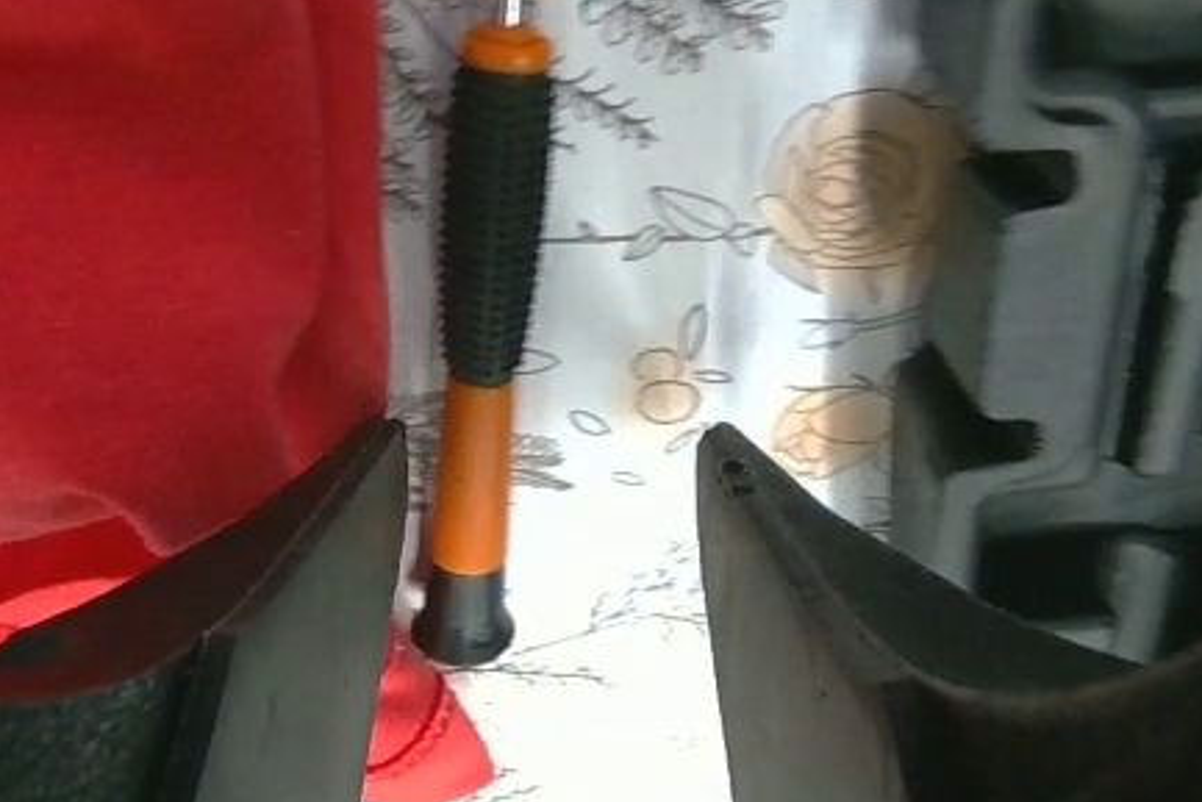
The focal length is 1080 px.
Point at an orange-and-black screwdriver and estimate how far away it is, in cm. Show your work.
Pixel: (501, 109)
Endpoints: (446, 144), (549, 152)
Size in pixels = √((549 - 446)² + (152 - 144)²) = 103 px
True size ≈ 1.2 cm
Depth = focal length × true size / size in pixels = 1080 × 1.2 / 103 = 12.6 cm
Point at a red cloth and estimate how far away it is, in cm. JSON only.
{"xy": [31, 234], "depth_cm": 9.5}
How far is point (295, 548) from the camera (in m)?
0.099
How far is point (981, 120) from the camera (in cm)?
10.6
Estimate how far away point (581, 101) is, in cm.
13.6
